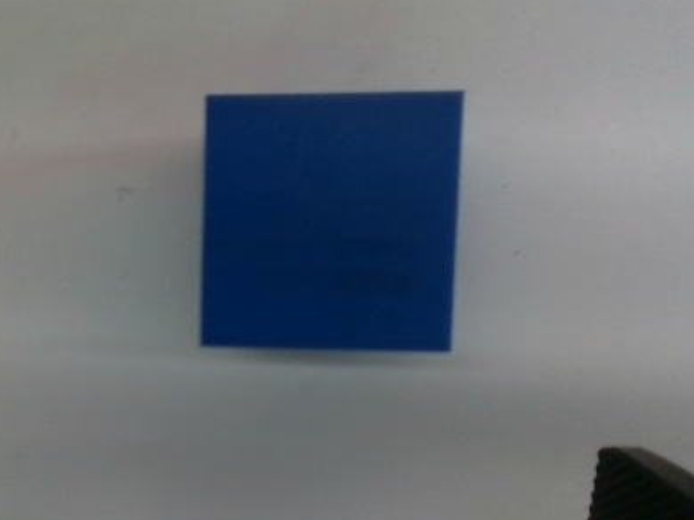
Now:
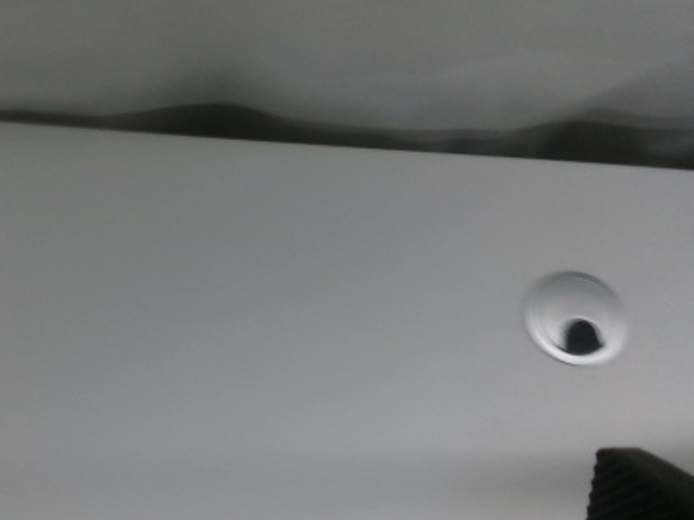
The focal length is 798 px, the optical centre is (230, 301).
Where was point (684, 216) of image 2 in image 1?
out of view
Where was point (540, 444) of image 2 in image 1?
out of view
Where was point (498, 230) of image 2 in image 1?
out of view
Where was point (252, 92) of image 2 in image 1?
out of view
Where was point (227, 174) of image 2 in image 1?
out of view
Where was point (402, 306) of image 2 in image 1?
out of view
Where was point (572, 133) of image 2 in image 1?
out of view
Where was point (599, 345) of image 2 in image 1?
out of view
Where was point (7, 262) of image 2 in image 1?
out of view
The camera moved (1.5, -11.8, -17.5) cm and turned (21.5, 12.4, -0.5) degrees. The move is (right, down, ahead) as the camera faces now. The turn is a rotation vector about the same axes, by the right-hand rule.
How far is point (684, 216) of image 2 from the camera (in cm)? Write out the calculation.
Same point in image 1: out of view, so can't triangulate
Depth ~ 47.5 cm
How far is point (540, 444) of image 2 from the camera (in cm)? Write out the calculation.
Same point in image 1: out of view, so can't triangulate
Depth ~ 42.4 cm
